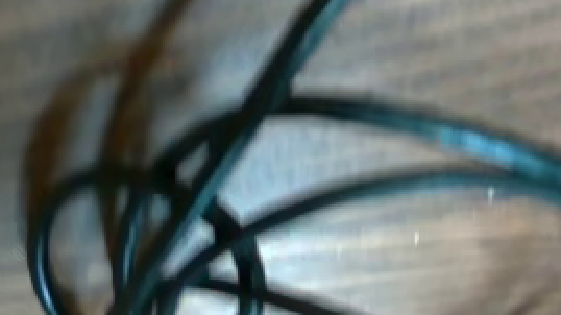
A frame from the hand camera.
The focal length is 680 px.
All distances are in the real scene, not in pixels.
Euclidean the spot at (82, 228)–the spot at (99, 49):
1.7 inches.
the spot at (99, 49) distance from viewpoint:
4.7 inches.
distance from camera to the spot at (280, 182):
5.8 inches.
depth at the spot at (418, 203):
6.4 inches.
